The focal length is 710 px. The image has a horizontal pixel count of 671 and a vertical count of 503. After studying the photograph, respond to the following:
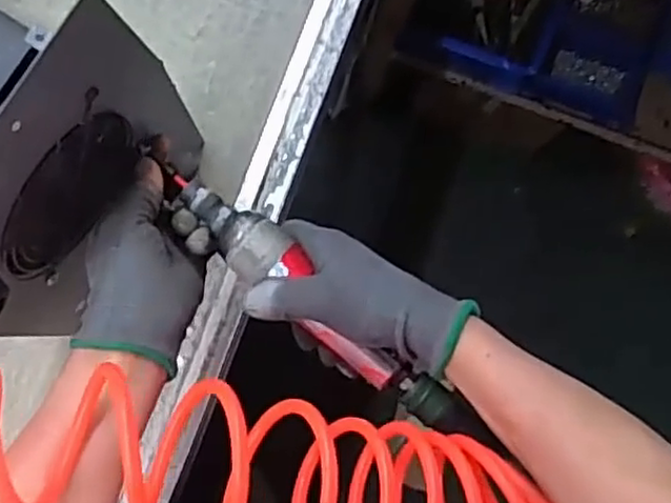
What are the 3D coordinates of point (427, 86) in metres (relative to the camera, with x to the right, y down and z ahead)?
(0.164, -0.295, 1.278)

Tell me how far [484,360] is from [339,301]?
9.1 cm

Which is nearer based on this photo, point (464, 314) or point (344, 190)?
point (464, 314)

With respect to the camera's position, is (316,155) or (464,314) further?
(316,155)

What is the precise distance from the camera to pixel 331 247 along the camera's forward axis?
17.74 inches

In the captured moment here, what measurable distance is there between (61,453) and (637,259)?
3.659 feet

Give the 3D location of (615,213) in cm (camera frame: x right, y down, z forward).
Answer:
(48.8, -6.7, 125.3)

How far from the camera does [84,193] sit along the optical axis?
43.1cm

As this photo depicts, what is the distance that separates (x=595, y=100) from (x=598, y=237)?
1.103 feet

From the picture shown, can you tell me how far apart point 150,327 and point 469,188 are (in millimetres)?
1010

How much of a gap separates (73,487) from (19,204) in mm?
151

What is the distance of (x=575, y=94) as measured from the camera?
1.02 metres

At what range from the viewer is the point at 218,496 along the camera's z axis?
58.6cm

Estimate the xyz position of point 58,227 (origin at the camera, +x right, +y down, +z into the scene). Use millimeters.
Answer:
(-165, -14, 421)

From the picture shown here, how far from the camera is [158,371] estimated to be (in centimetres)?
41.5

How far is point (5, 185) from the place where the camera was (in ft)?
1.16

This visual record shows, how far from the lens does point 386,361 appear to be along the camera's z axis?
44.3 cm

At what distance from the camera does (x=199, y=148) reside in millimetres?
610

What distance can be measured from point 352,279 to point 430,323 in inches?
2.16

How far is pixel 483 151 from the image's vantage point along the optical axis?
1314 millimetres
